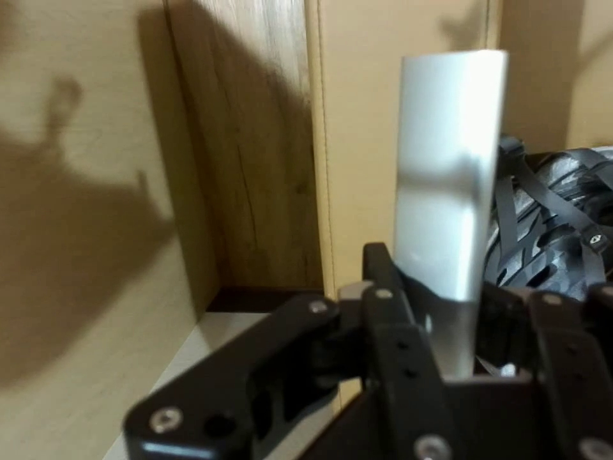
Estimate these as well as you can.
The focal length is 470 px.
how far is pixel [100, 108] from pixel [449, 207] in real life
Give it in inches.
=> 29.6 inches
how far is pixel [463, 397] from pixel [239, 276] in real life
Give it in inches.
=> 44.3 inches
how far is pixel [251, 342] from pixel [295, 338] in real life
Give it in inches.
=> 0.4 inches
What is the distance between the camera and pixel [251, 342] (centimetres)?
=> 10.7 centimetres
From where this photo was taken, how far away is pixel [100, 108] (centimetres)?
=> 75.4 centimetres
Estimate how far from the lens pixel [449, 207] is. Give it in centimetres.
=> 12.5 centimetres
